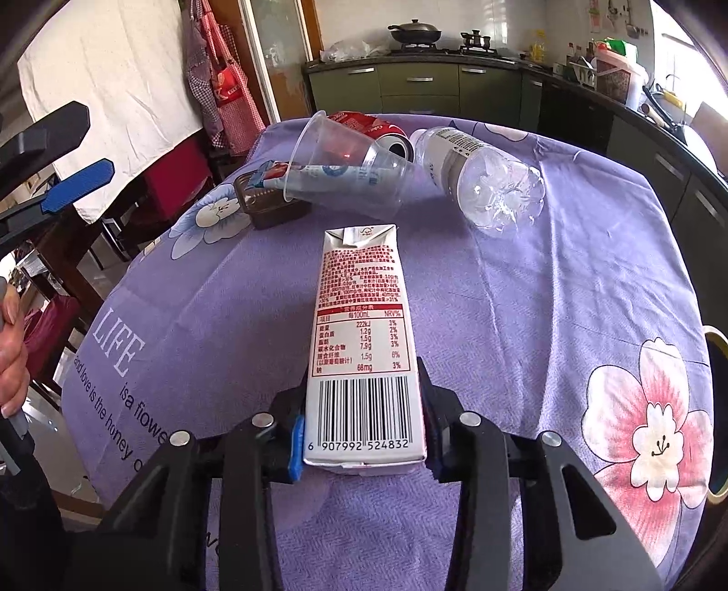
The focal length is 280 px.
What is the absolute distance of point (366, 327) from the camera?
3.71 inches

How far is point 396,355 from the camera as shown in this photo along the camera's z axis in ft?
0.280

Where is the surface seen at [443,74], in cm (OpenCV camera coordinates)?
(46.9, -128.5, 115.8)

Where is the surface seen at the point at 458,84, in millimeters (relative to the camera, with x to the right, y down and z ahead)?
(561, -1242, 1189)

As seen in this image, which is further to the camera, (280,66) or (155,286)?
(280,66)

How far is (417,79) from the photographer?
121.1cm

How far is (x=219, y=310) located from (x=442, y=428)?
0.167 meters

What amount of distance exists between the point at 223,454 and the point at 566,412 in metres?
0.148

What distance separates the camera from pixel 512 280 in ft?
0.531

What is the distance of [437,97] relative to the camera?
1.283 metres

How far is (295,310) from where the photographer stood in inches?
6.75

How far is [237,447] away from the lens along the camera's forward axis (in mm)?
61

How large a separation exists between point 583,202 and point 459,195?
0.568ft

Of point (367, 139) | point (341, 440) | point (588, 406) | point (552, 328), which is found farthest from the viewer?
point (367, 139)

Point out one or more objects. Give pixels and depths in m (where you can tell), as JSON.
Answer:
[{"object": "gold-rimmed bin", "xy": [719, 418]}, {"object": "purple flowered tablecloth", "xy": [546, 296], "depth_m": 0.150}]

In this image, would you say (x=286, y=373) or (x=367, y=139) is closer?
(x=286, y=373)

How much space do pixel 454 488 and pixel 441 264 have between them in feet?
0.437

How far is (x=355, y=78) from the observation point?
124.3 centimetres
